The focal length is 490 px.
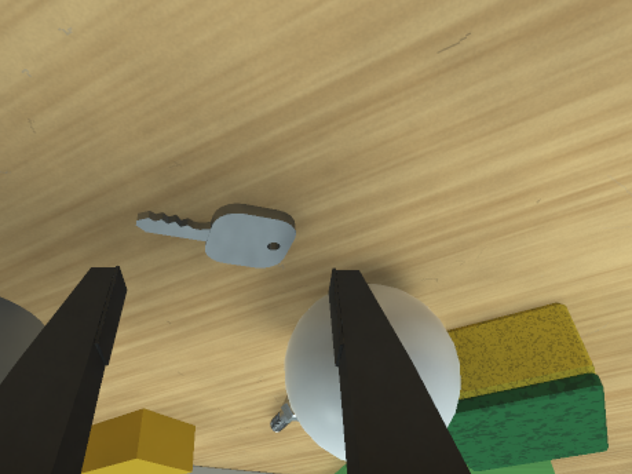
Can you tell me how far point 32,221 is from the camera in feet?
0.446

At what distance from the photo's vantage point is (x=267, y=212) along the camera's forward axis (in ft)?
0.457

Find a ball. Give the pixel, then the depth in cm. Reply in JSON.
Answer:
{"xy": [321, 375], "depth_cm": 14.3}

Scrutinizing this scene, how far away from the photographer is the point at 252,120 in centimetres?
11.5

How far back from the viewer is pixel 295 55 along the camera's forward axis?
4.02 inches

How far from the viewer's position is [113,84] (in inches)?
4.07

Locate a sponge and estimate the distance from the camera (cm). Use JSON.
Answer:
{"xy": [526, 390], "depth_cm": 18.6}

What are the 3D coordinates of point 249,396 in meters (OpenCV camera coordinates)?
(-0.035, 0.082, 0.257)

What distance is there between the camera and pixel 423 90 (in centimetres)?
11.2

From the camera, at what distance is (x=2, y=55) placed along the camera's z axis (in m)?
0.095

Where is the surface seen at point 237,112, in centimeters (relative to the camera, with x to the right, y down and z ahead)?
(-1.9, -2.9, 11.2)

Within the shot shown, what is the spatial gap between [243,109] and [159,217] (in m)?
0.044

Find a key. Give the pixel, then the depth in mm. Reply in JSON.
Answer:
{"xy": [232, 233], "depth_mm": 142}

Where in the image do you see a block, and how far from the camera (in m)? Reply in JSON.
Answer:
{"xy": [138, 449], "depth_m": 0.248}

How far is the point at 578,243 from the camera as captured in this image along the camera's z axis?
0.168m

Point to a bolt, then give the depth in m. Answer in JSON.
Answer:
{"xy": [282, 416], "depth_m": 0.260}
